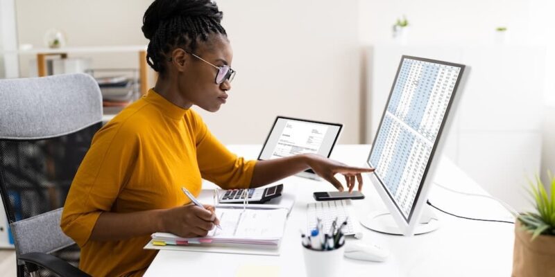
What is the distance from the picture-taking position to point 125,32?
10.9 ft

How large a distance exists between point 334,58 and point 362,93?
352 mm

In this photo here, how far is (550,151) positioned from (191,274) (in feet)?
9.46

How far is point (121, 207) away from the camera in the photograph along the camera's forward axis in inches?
50.9

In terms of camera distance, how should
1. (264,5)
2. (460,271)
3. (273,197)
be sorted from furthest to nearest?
(264,5) → (273,197) → (460,271)

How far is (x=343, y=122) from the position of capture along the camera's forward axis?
3359mm

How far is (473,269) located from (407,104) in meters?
0.43

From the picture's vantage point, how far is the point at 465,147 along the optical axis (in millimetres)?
3264

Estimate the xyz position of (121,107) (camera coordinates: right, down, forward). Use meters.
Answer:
(-0.89, -0.18, 3.01)

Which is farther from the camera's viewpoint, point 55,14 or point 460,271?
point 55,14

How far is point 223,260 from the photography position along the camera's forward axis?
1111 millimetres

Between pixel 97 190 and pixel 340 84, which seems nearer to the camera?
pixel 97 190

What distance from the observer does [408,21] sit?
11.5 ft

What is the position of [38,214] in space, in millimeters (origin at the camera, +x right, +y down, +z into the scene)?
(-653, 208, 1431)

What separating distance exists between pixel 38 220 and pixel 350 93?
2.27 meters

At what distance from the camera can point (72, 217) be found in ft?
3.89

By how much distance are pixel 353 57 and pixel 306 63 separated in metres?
0.29

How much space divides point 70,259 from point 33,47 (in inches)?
89.7

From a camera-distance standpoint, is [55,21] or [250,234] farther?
[55,21]

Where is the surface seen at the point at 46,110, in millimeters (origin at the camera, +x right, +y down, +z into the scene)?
(-651, -79, 1474)

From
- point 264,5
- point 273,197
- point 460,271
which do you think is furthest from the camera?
point 264,5

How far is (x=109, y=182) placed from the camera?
1.19m

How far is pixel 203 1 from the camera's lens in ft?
4.49
